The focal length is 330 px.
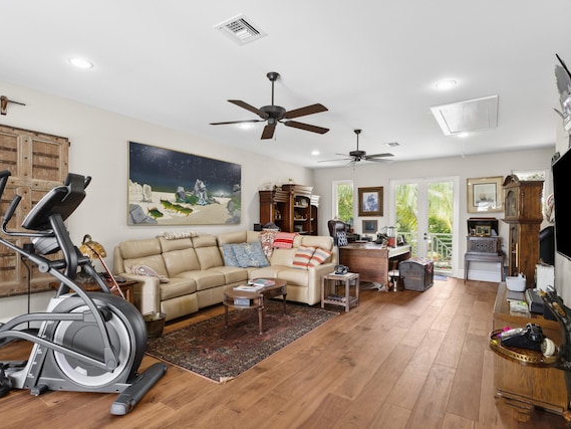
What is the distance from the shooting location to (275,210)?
7.00m

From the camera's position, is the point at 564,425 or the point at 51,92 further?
the point at 51,92

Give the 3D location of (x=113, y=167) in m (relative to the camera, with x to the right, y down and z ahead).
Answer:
(-2.22, -0.61, 4.30)

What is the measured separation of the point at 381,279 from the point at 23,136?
17.1 feet

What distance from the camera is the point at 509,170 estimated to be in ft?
21.2

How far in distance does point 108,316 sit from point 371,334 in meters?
2.53

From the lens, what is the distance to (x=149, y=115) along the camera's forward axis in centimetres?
440

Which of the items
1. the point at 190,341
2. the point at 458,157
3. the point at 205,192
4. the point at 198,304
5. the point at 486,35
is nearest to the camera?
the point at 486,35

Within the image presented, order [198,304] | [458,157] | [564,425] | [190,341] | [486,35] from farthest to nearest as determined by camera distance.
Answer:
[458,157] > [198,304] > [190,341] > [486,35] > [564,425]

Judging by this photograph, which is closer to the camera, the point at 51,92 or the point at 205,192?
the point at 51,92

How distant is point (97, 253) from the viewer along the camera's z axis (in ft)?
11.0

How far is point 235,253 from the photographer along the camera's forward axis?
5.38 meters

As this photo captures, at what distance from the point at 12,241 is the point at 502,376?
4.45 m

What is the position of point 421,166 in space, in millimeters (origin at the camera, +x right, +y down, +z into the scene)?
(3048, -1075, 7408)

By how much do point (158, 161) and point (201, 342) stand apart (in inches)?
109

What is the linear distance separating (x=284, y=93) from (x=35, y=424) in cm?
335

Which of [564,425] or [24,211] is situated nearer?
[564,425]

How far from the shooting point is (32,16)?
7.44ft

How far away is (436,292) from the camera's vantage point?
5538mm

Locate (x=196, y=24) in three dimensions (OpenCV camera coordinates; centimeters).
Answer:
(-63, -133, 233)

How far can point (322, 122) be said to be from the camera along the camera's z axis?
15.0ft

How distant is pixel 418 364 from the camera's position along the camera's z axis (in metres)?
2.81

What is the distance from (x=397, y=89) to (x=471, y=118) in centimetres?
153
